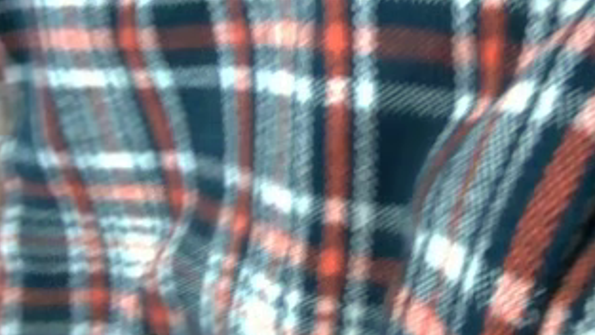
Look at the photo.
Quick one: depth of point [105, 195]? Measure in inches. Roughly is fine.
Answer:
Approximately 9 in.
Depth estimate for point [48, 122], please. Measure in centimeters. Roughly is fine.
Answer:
Maybe 22 cm.
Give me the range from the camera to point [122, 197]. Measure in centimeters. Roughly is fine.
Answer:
That's 22 cm.
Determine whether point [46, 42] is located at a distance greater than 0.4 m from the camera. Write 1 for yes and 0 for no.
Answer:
0
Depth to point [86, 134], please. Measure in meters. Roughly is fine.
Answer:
Depth: 0.21 m.
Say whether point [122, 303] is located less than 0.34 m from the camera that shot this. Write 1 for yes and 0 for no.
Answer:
1
